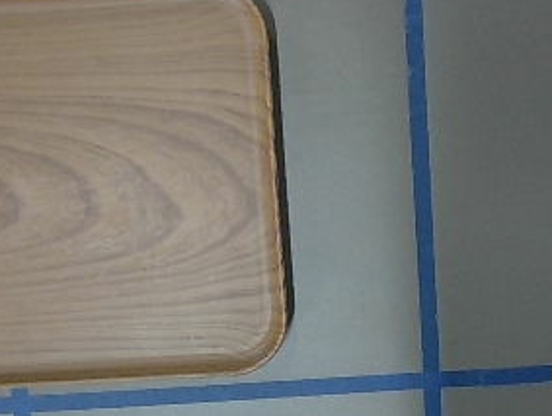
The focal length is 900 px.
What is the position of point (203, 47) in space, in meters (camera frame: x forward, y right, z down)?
(0.502, -0.040, -0.089)

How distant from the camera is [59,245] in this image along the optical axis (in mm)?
527

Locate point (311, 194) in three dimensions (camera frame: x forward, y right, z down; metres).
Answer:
(0.511, 0.020, -0.008)

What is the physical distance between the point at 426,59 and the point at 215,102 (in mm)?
120

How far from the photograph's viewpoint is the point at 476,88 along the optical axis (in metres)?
0.494

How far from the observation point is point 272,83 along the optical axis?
0.502 m

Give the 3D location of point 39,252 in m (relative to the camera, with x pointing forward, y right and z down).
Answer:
(0.528, -0.134, 0.025)

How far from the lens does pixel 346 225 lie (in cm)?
51.2

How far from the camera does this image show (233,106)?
1.660 feet

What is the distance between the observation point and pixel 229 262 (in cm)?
52.0

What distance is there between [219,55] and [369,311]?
16.8cm

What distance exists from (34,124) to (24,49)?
0.136ft

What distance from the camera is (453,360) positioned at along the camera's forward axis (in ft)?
1.704

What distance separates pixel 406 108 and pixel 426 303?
0.113m

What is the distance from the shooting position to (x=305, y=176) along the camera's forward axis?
51.0 centimetres

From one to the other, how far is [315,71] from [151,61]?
0.299 feet

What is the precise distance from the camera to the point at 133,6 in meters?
0.502
